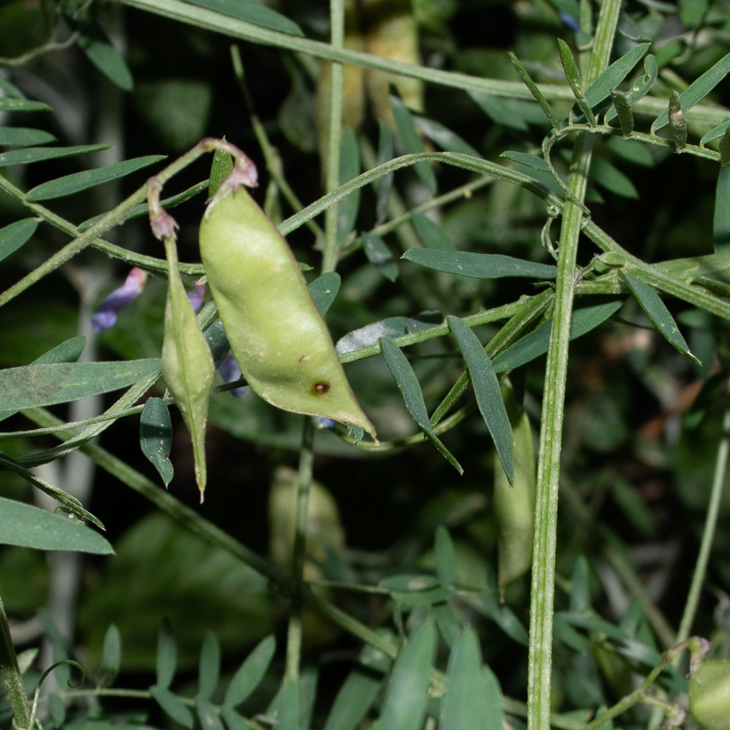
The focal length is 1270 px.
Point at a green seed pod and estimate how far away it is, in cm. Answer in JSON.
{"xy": [186, 361], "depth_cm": 10.2}
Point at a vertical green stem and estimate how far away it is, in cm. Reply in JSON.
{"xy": [299, 551], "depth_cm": 15.3}
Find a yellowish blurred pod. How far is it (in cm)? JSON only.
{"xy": [516, 496], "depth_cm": 14.5}
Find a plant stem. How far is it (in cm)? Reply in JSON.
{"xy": [67, 249], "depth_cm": 10.5}
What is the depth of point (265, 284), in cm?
10.5
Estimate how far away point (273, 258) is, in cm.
10.4
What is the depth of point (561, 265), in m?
0.12
